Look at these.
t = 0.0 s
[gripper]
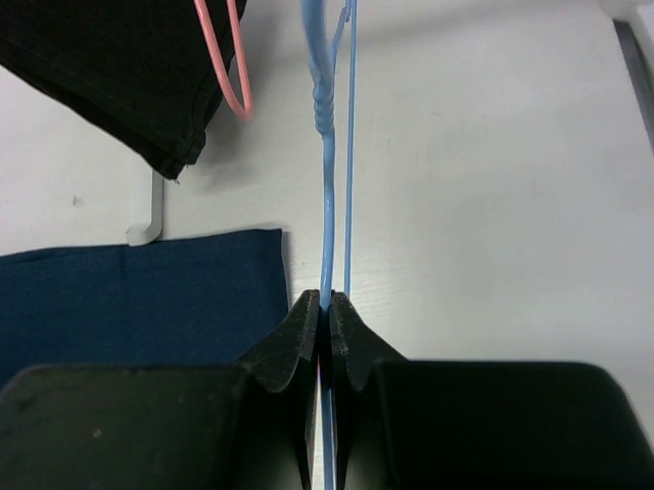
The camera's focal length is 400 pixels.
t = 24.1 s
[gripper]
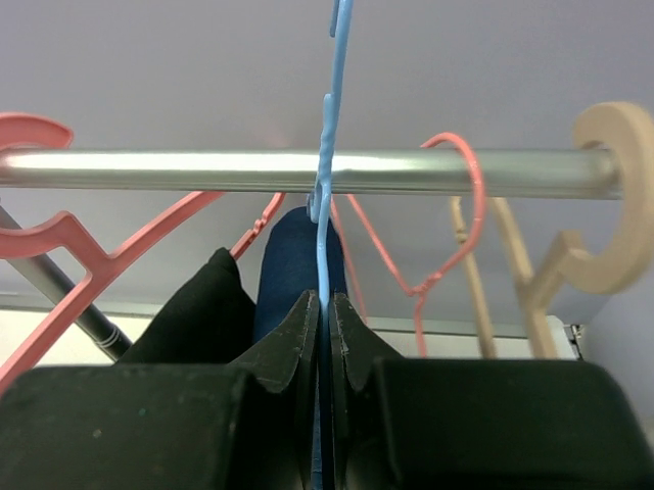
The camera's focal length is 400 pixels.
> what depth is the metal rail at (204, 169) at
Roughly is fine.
Around 19 centimetres.
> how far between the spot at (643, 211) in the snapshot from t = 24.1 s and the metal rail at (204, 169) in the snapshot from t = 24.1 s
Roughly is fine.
My estimate is 18 centimetres.
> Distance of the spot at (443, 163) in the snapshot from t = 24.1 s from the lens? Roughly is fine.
It's about 18 centimetres away.
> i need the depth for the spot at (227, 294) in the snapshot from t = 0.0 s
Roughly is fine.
Depth: 41 centimetres.
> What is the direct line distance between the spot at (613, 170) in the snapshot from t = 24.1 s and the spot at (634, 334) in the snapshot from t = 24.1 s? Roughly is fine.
45 centimetres or so.
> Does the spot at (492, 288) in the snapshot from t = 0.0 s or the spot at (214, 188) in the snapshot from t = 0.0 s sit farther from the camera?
The spot at (214, 188) in the snapshot from t = 0.0 s sits farther back.
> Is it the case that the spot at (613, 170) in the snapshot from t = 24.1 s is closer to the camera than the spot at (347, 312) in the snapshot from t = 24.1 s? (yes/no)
no
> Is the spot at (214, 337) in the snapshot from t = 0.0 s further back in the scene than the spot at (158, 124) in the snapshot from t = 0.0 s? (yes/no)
yes
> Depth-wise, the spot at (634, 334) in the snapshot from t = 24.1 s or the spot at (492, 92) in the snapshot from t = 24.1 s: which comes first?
That would be the spot at (492, 92) in the snapshot from t = 24.1 s.
